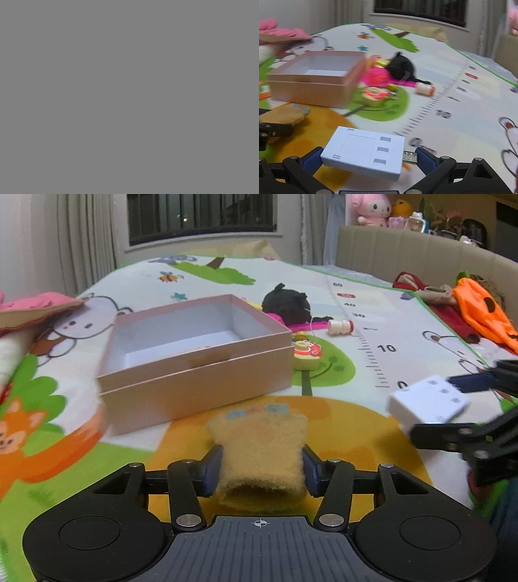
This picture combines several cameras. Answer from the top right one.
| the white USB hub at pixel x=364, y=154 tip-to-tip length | 6.8 cm. |
